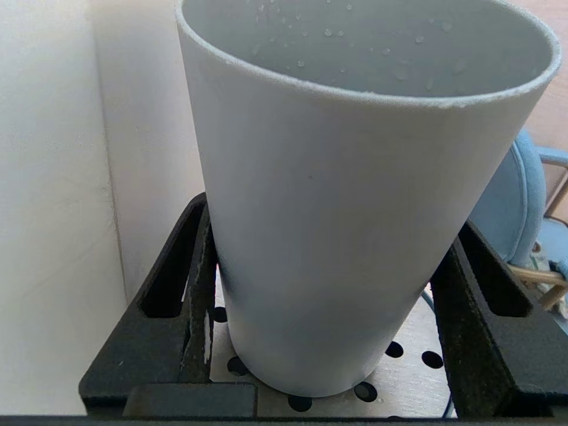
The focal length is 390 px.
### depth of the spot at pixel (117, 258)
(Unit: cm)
Its depth is about 12.1 cm.

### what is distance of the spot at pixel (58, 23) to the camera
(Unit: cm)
Maybe 8.3 cm.

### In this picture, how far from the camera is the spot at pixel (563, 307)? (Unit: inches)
About 28.6 in from the camera.

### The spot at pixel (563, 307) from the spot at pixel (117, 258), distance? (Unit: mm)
I'd say 860 mm.

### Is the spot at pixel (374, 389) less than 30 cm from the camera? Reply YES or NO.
YES

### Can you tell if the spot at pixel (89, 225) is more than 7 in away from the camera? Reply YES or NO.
NO

